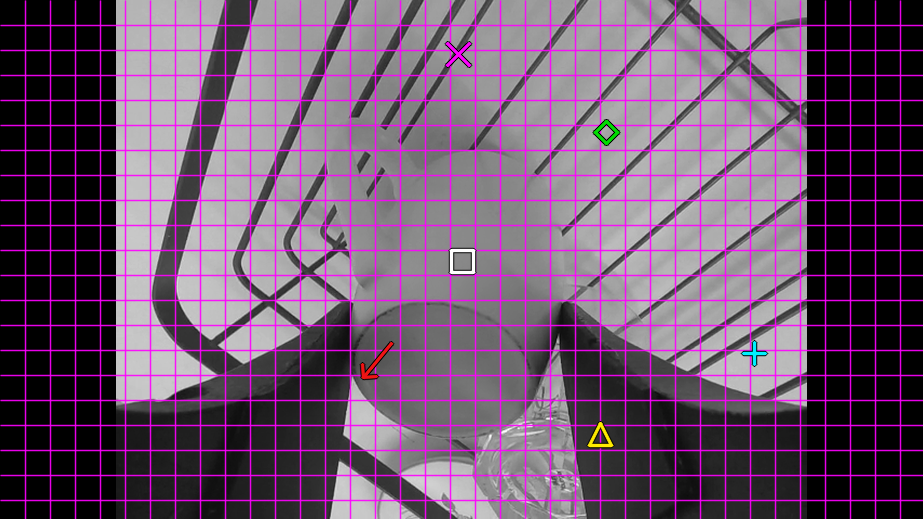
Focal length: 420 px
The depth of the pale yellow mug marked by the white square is 12.2cm.
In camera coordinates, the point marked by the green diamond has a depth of 19.8cm.
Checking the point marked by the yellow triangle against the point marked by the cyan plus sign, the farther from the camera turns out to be the point marked by the cyan plus sign.
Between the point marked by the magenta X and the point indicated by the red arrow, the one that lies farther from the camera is the point marked by the magenta X.
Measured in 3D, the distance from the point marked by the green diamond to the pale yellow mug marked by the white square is 11.9cm.
